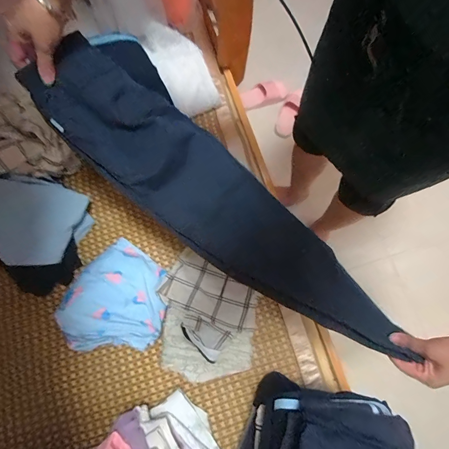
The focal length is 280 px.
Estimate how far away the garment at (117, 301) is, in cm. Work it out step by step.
Opposite edges: (122, 237), (121, 345)
Physical size: about 24.1 cm
Size in pixels = sqrt((122 - 121)^2 + (345 - 237)^2) = 108 px
Depth = focal length * physical size / size in pixels = 280 * 24.1 / 108 = 62.5 cm
